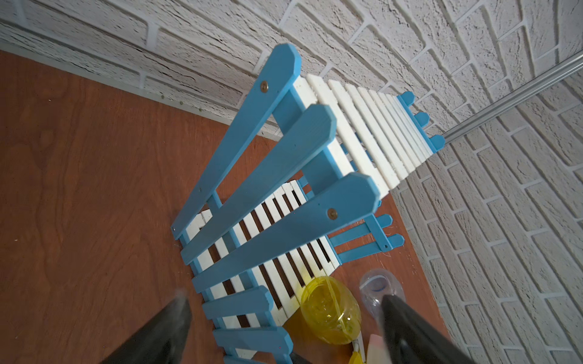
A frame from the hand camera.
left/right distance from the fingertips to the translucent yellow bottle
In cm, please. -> 7.2 centimetres right
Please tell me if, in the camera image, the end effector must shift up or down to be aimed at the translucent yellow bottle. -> down
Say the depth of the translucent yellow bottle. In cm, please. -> ~33.2 centimetres
